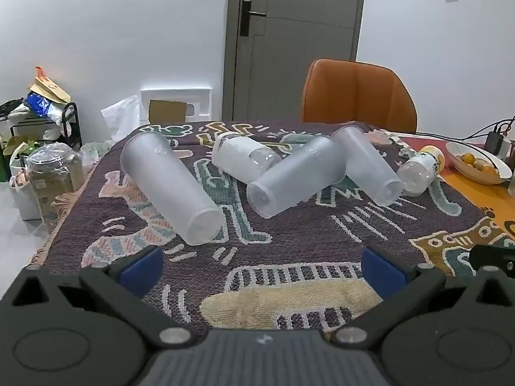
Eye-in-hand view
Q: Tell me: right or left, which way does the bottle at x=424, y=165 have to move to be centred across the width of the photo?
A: Left.
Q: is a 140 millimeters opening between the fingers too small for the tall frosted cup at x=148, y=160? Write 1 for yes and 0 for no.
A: 0
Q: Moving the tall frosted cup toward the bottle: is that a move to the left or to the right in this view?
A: Right.
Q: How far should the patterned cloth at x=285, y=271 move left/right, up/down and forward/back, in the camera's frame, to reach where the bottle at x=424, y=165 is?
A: 254 millimeters right, 125 millimeters up, 144 millimeters forward.
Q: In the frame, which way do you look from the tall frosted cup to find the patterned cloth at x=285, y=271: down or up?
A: Down.
